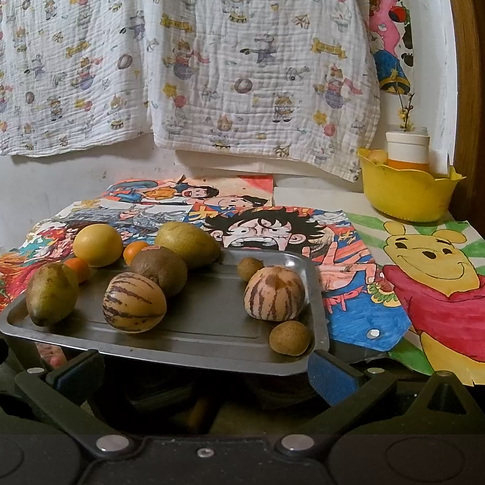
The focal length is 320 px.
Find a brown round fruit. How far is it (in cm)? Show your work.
Location: (290, 338)
Edge pixels: (270, 333), (310, 341)
Apparent size = sqrt((310 - 270)^2 + (341 - 333)^2) = 41 px
Actual size: about 3.0 cm
Distance from the camera = focal length * actual size / apparent size = 320 * 3.0 / 41 = 23.4 cm
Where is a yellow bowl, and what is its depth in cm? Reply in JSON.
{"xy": [412, 195], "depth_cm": 41.8}
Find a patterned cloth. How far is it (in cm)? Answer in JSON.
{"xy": [259, 69], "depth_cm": 51.8}
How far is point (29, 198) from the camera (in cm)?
83.0
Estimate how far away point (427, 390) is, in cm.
6.8
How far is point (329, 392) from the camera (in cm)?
10.0
